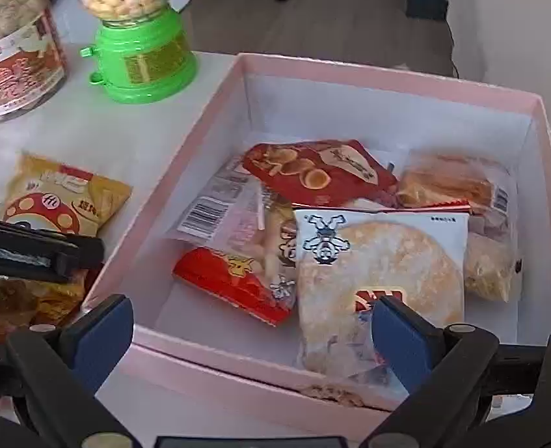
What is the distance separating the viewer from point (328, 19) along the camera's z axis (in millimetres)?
1516

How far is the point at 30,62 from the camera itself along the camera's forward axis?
0.37 metres

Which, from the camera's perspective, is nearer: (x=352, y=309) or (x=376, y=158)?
(x=352, y=309)

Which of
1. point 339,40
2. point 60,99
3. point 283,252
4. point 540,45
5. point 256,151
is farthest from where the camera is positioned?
point 339,40

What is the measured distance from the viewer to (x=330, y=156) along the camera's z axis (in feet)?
0.96

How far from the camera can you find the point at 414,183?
0.907ft

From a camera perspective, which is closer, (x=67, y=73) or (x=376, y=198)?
(x=376, y=198)

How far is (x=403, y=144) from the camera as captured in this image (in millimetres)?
309

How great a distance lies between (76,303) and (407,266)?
6.90 inches

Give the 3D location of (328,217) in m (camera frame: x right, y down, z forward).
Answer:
(0.025, -0.003, 0.232)

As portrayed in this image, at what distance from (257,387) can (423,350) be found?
0.10 m

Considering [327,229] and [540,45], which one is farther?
[540,45]

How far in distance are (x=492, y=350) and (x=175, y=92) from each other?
0.36 m

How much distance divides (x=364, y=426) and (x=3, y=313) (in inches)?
7.87

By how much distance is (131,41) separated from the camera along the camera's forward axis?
1.155 feet

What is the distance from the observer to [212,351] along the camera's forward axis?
0.571ft

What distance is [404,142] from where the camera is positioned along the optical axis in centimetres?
30.8

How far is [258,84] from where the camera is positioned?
12.14 inches

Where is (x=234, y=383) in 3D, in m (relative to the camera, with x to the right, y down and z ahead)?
(-0.016, 0.063, 0.184)

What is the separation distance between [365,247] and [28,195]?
205mm

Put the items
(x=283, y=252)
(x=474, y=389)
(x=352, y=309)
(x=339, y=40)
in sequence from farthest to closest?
(x=339, y=40), (x=283, y=252), (x=352, y=309), (x=474, y=389)

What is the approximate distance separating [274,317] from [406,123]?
5.97 inches

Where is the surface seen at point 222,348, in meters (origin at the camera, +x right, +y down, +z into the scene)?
(-0.027, 0.063, 0.241)
